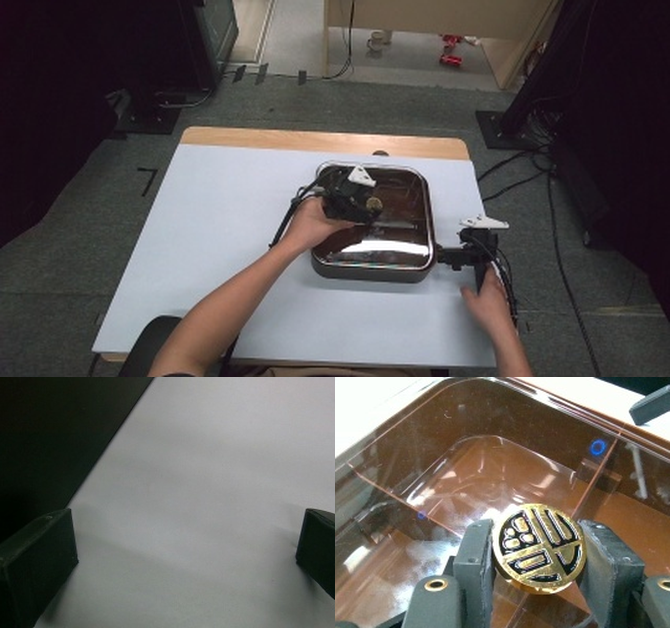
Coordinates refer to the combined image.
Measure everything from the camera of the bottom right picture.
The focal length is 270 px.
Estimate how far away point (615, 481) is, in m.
0.211
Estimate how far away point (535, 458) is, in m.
0.234
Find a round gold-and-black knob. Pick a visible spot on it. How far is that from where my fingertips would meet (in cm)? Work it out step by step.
Where the fingertips would meet: at (535, 544), depth ≈ 11.4 cm
Round gold-and-black knob: at (539, 549), depth ≈ 9.3 cm
Ahead = object depth − fingertip depth = 9.3 − 11.4 = -2.1 cm
Right of the fingertips ≈ 0.0 cm
Down from the fingertips ≈ 0.0 cm
Straight-line distance = √(ahead² + right² + down²) = √((-2.1)² + 0.0² + 0.0²) = 2.1 cm
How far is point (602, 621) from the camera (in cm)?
8.0
